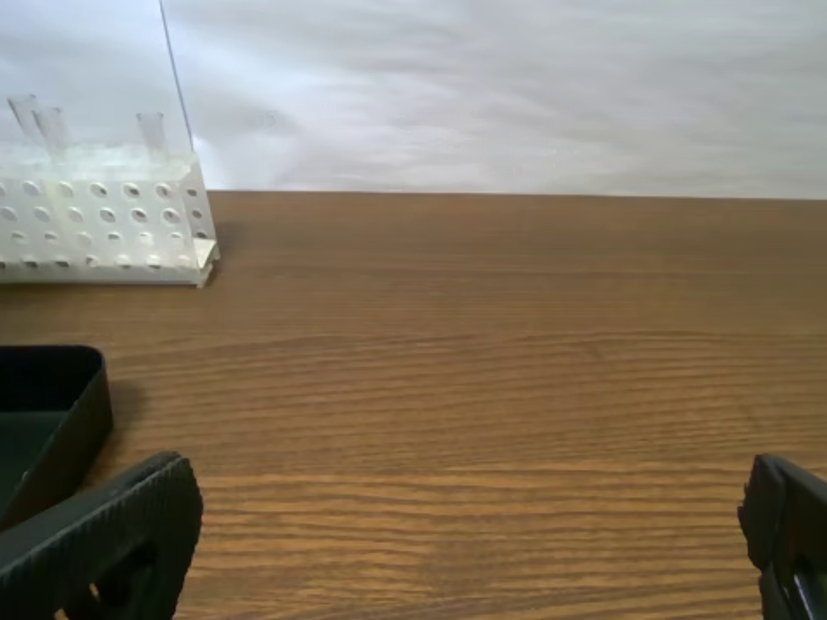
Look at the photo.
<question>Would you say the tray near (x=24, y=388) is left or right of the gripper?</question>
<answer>Going by the photo, left.</answer>
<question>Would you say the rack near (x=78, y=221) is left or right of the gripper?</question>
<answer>Going by the photo, left.</answer>
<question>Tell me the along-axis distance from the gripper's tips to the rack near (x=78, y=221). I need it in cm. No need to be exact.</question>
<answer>Around 28 centimeters to go.</answer>
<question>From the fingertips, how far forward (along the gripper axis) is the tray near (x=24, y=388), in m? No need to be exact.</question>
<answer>The tray near (x=24, y=388): 0.15 meters.</answer>
